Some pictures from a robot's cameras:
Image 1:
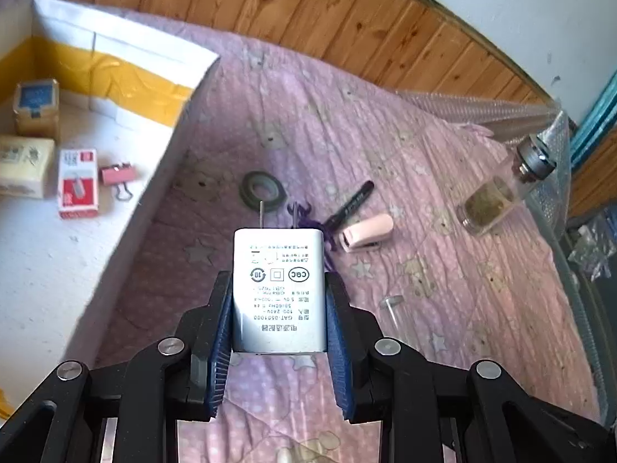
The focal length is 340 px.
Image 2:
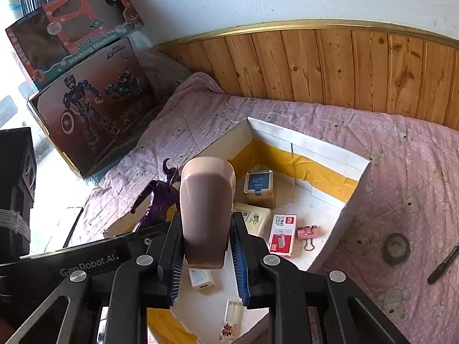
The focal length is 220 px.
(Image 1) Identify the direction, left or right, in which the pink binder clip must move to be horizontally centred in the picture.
Right
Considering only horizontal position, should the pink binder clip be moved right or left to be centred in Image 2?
Left
